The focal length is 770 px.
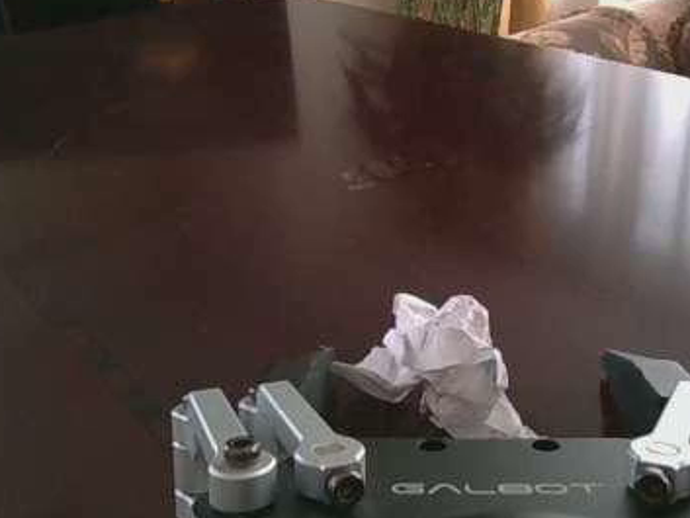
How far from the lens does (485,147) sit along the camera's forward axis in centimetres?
38.4

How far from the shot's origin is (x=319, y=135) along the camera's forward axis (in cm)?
41.6

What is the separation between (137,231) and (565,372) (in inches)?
7.47

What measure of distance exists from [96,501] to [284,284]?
4.11 inches

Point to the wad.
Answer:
(442, 364)

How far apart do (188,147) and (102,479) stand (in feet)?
0.77

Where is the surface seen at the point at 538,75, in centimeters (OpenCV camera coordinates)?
(12.6, -12.0, 48.0)

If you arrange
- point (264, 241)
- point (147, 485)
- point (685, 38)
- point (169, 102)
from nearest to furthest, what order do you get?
point (147, 485)
point (264, 241)
point (169, 102)
point (685, 38)

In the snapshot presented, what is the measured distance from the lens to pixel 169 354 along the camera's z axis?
25.4cm

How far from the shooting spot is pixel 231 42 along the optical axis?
1.974 feet

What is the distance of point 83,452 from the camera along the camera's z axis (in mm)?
219

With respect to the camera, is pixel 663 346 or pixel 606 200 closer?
pixel 663 346

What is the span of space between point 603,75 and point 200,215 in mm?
281

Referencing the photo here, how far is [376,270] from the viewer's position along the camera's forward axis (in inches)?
11.37

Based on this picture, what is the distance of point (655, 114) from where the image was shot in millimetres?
407

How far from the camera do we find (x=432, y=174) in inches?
14.11

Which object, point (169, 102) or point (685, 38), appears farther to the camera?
point (685, 38)

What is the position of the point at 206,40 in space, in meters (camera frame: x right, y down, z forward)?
(-0.109, -0.175, 0.611)

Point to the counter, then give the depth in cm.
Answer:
(112, 214), 34.5 cm
